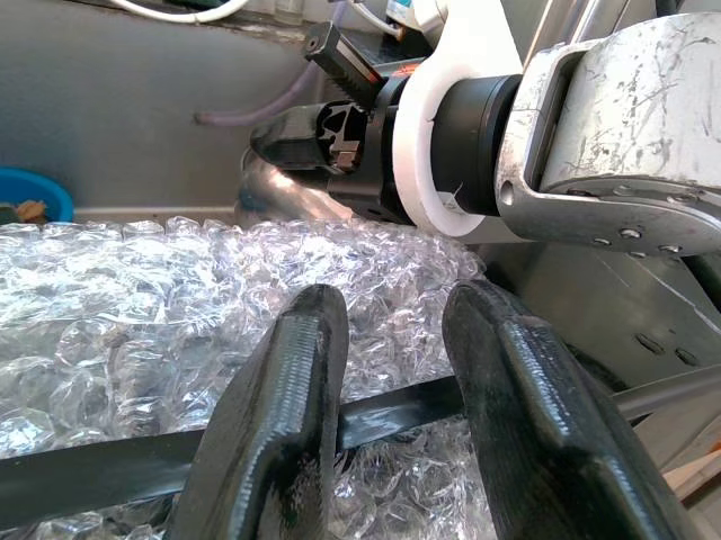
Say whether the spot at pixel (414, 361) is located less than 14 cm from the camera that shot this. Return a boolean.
True
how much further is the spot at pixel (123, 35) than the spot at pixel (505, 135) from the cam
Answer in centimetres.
30.9 cm
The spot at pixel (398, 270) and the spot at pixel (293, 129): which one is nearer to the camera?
The spot at pixel (398, 270)
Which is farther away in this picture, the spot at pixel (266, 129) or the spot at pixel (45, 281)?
The spot at pixel (266, 129)
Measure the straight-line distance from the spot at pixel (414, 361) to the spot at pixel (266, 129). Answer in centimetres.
15.9 cm
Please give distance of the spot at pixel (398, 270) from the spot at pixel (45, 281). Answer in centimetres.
8.6 cm
